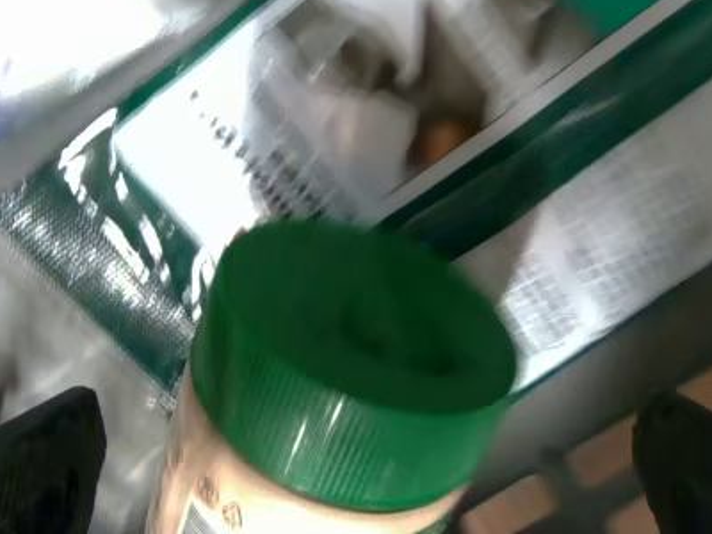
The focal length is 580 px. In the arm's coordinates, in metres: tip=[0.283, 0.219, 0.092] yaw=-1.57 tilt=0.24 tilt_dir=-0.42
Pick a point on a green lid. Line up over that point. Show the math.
Green lid: at (337, 436)
Where the gripper would land: (360, 418)
Error right in the picture ≈ -0.004 m
Error up in the picture ≈ -0.001 m
Picture right, in the arm's axes = (cos(yaw), sin(yaw)) = (cos(-1.57), sin(-1.57)) = (0.001, -1.000)
Picture up, in the arm's axes = (-sin(yaw), cos(yaw)) = (1.000, 0.001)
Move = error right × picture right + error up × picture up = -0.004 × (0.001, -1.000) + (-0.001) × (1.000, 0.001) = (-0.001, 0.004) m
New position = tip + move = (0.283, 0.219) + (-0.001, 0.004) = (0.282, 0.223) m
Length of the move = √((-0.001)² + 0.004²) = 0.004 m
Lined up already (within 0.02 m)? 0.004 < 0.02, so yes
